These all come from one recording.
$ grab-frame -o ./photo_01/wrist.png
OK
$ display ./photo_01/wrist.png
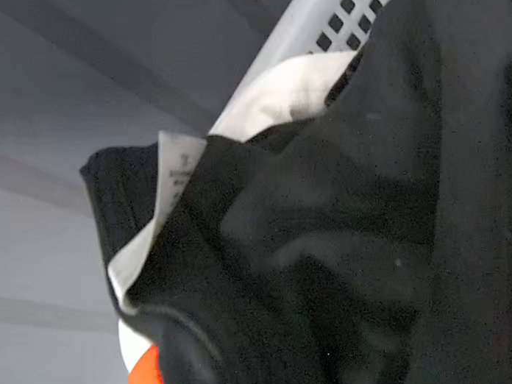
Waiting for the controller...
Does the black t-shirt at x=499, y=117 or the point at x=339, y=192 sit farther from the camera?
point at x=339, y=192
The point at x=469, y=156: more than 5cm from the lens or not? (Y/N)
Y
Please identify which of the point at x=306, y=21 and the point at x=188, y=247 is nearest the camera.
point at x=188, y=247
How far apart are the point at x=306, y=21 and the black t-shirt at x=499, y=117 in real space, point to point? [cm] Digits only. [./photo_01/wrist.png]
13.1
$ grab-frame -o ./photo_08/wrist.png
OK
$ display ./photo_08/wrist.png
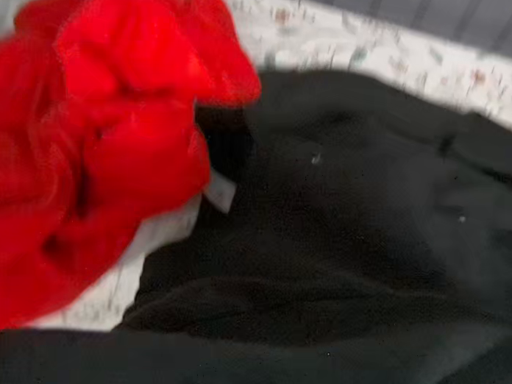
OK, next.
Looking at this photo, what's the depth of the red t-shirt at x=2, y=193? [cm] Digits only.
29.5
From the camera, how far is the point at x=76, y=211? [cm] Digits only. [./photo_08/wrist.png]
29.1
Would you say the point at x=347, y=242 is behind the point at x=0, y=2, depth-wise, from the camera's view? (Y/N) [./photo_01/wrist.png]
N
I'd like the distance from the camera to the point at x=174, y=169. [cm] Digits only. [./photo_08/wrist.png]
29.4
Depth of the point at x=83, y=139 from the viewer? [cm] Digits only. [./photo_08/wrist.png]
28.5
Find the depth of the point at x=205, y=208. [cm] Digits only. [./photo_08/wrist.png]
31.4
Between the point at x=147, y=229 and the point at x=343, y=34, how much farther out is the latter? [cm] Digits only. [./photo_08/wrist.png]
24.6
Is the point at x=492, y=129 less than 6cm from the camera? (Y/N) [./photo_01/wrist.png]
N
